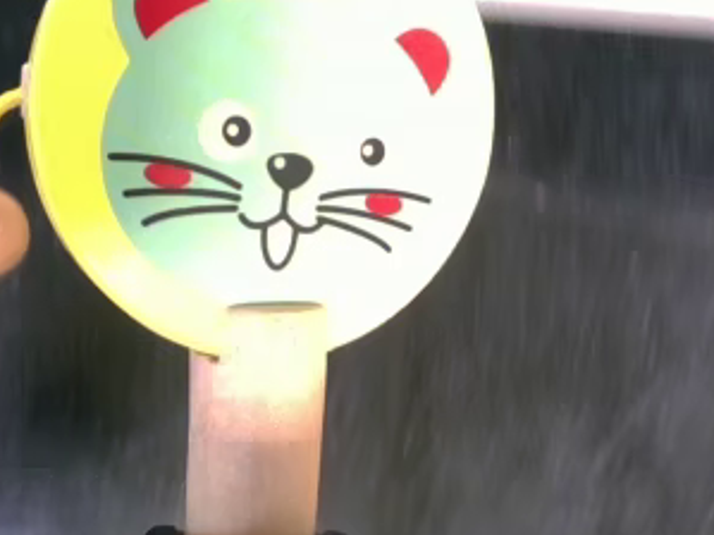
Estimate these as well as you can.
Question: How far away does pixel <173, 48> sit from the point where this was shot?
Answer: 6.6 centimetres

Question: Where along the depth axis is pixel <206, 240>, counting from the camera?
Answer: 7.0 centimetres

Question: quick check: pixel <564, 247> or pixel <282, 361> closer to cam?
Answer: pixel <282, 361>

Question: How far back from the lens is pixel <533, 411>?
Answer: 26.7 centimetres

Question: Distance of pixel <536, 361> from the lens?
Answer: 27.0 centimetres

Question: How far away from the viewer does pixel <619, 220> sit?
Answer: 29.1 centimetres

